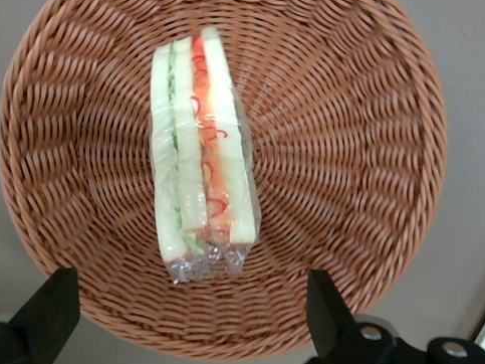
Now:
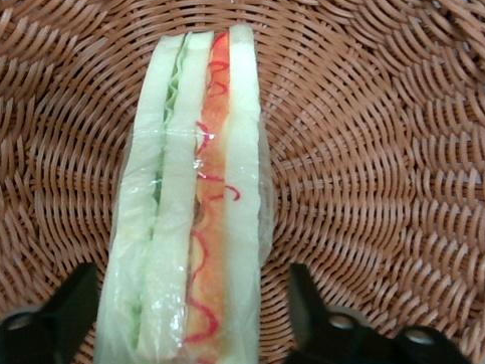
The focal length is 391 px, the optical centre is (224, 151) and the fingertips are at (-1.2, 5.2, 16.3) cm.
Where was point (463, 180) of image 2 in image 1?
[390, 102]
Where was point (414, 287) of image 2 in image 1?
[378, 189]
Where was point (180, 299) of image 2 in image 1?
[202, 196]
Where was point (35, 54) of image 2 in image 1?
[71, 79]
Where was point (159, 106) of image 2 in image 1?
[164, 92]
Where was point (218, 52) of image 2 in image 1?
[197, 49]
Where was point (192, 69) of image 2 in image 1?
[181, 64]
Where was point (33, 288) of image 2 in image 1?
[102, 249]
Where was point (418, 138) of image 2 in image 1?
[355, 79]
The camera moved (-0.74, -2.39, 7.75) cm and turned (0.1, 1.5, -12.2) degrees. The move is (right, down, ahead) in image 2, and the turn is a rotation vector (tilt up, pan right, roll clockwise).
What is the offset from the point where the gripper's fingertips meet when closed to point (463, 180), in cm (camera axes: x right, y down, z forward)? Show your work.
Same point in image 1: (390, 102)
Lens distortion: small
Without the rotation = (390, 102) rotated by (-0.1, -1.5, 12.2) degrees = (385, 138)
Shift in x = 385 − 463 = -78 px
Pixels from centre = 385 − 224 = 161 px
Depth = (focal length × move right − pixels from centre × move ahead) / shift = (391 × (-0.74) − 161 × 7.75) / (-78) = (-289.34 − 1247.75) / (-78) = -1537.09 / (-78) = 19.7 cm
Right of the camera = (x − centre x) × depth / focal length = (463 − 224) × 19.7 / 391 = 12.0 cm
Down from the camera = (y − centre y) × depth / focal length = (180 − 151) × 19.7 / 391 = 1.5 cm
Offset = (right, down, depth) − fingertips = (12.0, 1.5, 19.7) − (-1.2, 5.2, 16.3) = (13.2, -3.7, 3.4) cm
Between the fingers? no
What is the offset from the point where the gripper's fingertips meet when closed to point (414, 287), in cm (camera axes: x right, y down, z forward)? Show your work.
Same point in image 1: (378, 189)
Lens distortion: small
Without the rotation = (378, 189) rotated by (-0.1, -1.5, 12.2) degrees = (355, 220)
Shift in y = 220 − 287 = -67 px
Pixels from centre = 220 − 151 = 69 px
Depth = (focal length × move down − pixels from centre × move ahead) / shift = (391 × (-2.39) − 69 × 7.75) / (-67) = (-934.49 − 534.75) / (-67) = -1469.24 / (-67) = 21.9 cm
Right of the camera = (x − centre x) × depth / focal length = (414 − 224) × 21.9 / 391 = 10.6 cm
Down from the camera = (y − centre y) × depth / focal length = (287 − 151) × 21.9 / 391 = 7.6 cm
Offset = (right, down, depth) − fingertips = (10.6, 7.6, 21.9) − (-1.2, 5.2, 16.3) = (11.8, 2.4, 5.6) cm
Between the fingers? no
